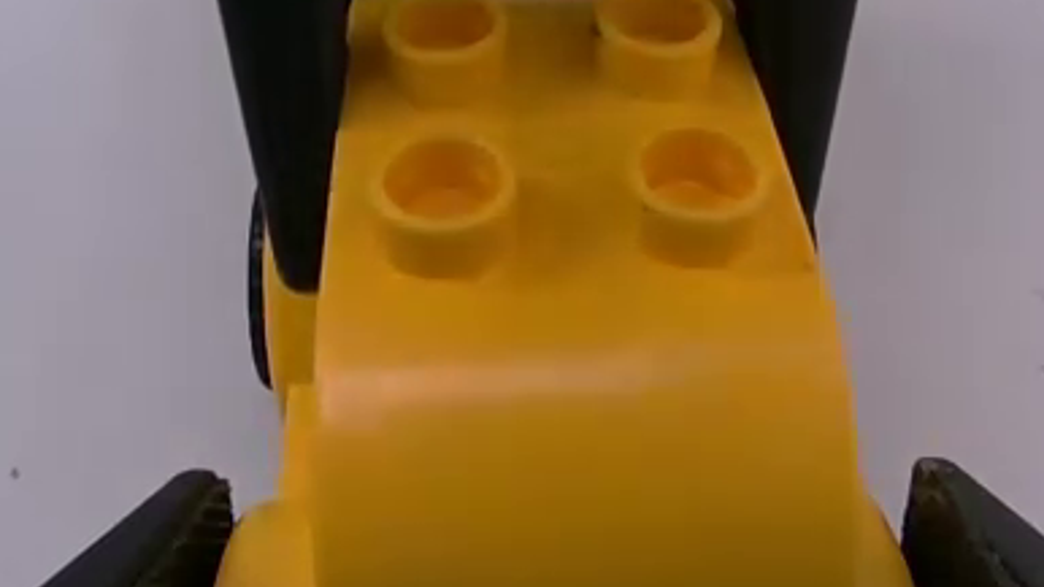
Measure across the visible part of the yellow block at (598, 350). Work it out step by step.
Actual span: about 3.3 cm
Endpoints: (313, 358), (841, 344)
Span in the image = sqrt((841 - 313)^2 + (358 - 344)^2) = 528 px
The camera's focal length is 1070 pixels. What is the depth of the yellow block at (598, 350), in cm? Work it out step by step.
Depth = focal length * actual span / span in the image = 1070 * 3.3 / 528 = 6.7 cm
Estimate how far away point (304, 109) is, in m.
0.076
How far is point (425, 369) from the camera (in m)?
0.065
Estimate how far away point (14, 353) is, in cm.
12.9
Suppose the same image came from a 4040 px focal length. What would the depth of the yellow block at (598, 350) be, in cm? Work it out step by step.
Depth = focal length * actual span / span in the image = 4040 * 3.3 / 528 = 25.2 cm
